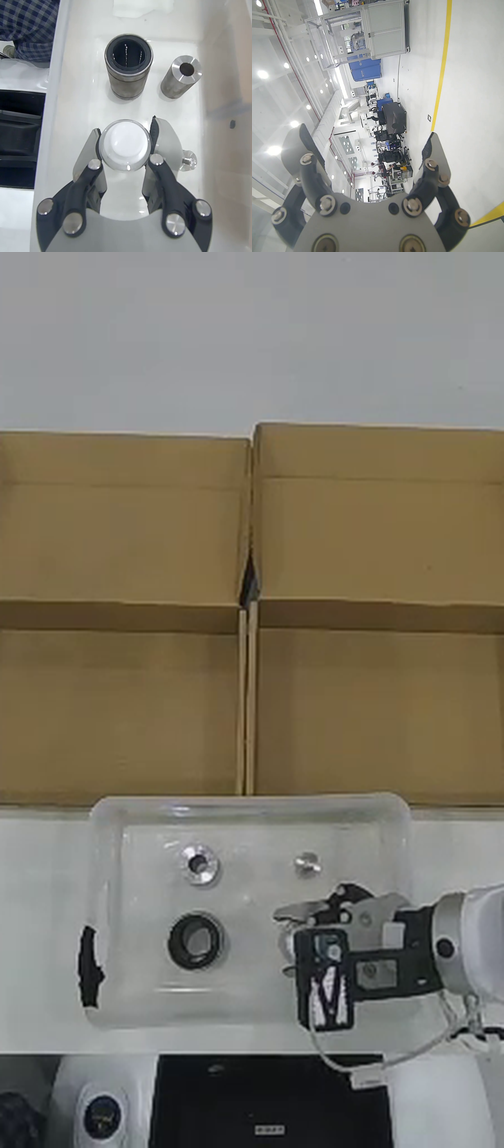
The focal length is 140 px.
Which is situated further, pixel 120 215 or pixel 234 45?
pixel 120 215

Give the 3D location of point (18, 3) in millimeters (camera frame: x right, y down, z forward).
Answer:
(-271, -308, 323)

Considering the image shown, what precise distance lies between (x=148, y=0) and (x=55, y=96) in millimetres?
163

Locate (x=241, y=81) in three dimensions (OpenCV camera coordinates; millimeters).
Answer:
(122, -47, 136)

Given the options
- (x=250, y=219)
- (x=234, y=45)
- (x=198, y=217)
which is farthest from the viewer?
(x=234, y=45)

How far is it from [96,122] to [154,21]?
0.165 meters

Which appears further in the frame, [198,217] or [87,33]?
[87,33]

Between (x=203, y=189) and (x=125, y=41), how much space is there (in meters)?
0.215

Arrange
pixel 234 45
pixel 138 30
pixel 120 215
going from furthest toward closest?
pixel 138 30
pixel 120 215
pixel 234 45

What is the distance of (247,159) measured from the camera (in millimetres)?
125

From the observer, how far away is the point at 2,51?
580mm

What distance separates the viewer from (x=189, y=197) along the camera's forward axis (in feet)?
0.236

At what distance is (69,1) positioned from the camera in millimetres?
123

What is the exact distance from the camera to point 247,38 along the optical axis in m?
0.127

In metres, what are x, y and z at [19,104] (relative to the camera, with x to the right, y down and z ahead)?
(-0.410, -0.083, 0.521)

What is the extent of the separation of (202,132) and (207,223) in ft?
0.533

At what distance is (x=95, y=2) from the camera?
0.166 metres

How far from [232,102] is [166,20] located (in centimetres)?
14.2

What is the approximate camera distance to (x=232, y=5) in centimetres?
14.3

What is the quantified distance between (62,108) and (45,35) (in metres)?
0.383

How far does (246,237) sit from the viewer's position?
11.5cm

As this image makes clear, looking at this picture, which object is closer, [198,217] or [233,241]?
[198,217]

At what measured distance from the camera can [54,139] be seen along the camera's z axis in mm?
108
